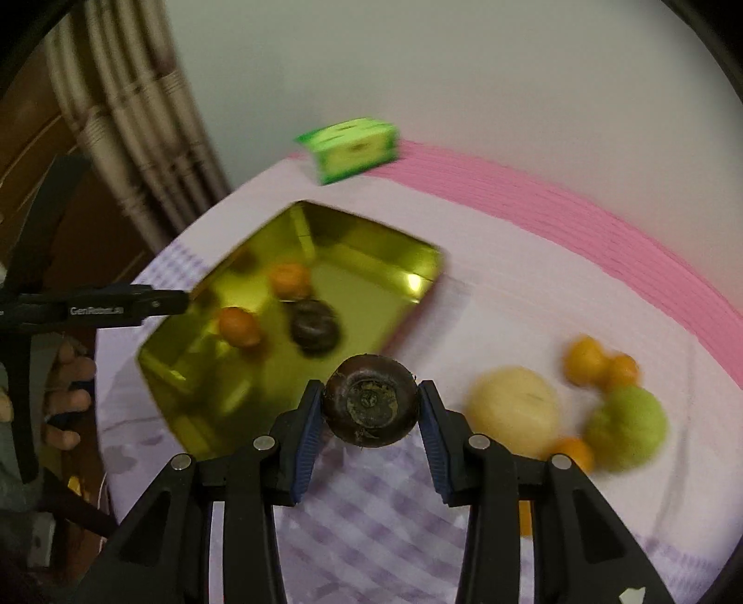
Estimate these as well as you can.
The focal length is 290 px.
**the move from the dark round fruit seen at (370, 397) to the pale round fruit seen at (511, 405) in camera left/right, up/down, forward/back?**
Right: 8.0 centimetres, then down: 2.0 centimetres, then forward: 3.7 centimetres

**In terms of width, is the dark round fruit seen at (370, 397) smaller than 1.9 centimetres?**
No

